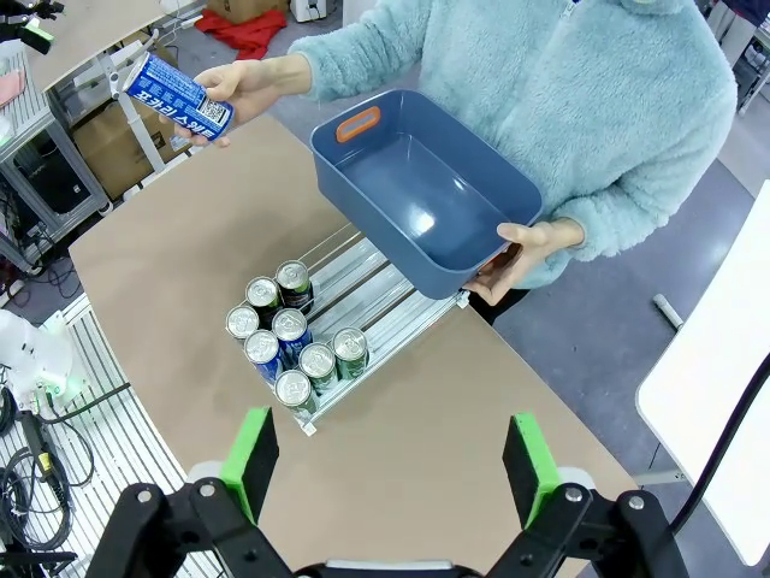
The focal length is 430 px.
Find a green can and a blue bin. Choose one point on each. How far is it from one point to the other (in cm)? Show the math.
Green can: pixel (349, 343), depth ≈ 61.9 cm
Blue bin: pixel (421, 186), depth ≈ 63.7 cm
Offset across the image ≈ 25.7 cm
Depth offset = 63.7 − 61.9 = 1.8 cm
Straight-line distance = √(offset across the image² + depth offset²) = √(25.7² + 1.8²) = 25.8 cm
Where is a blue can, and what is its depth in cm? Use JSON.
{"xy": [157, 83], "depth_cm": 37.3}
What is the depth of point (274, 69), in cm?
50.4
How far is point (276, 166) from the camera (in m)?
0.921
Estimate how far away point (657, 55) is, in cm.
38.8
